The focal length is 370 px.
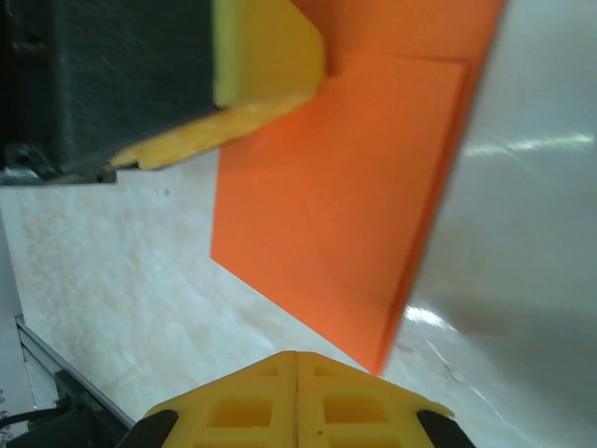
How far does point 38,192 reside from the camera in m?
0.34

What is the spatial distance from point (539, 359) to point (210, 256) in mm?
130

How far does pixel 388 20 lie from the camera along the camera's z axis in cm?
9.8

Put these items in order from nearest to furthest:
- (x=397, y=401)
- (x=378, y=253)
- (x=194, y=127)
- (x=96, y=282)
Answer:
1. (x=397, y=401)
2. (x=194, y=127)
3. (x=378, y=253)
4. (x=96, y=282)

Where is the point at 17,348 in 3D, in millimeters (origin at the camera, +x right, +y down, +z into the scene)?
(-408, 181, 533)

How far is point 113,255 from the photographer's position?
0.25 metres

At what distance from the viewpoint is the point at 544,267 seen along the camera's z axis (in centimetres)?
8.4

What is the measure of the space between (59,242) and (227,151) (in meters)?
0.26

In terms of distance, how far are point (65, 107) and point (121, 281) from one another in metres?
0.20

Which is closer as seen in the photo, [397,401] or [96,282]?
[397,401]

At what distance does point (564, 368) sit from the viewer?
0.08 metres

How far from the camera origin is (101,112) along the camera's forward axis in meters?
0.07

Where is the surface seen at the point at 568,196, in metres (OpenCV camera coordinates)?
(0.057, -0.006, 0.079)

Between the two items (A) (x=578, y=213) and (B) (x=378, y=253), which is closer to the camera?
(A) (x=578, y=213)

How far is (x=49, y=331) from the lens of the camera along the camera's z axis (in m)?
0.41

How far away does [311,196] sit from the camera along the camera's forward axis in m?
0.12

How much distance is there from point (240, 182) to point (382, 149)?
0.06m

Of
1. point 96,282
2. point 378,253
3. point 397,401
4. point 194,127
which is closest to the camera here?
point 397,401

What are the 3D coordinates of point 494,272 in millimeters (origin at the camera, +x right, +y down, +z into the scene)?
(48, 12, 91)

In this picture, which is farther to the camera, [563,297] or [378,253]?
[378,253]

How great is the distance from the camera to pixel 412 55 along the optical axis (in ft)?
0.31

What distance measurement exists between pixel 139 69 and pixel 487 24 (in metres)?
0.07

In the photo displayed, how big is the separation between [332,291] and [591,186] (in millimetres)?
76
